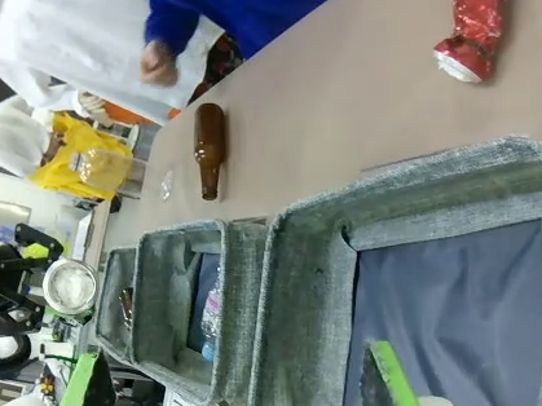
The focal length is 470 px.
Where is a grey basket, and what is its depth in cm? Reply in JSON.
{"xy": [168, 255], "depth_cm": 78.8}
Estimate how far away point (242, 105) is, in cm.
78.3
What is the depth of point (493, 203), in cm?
31.0
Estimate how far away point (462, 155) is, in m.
0.264
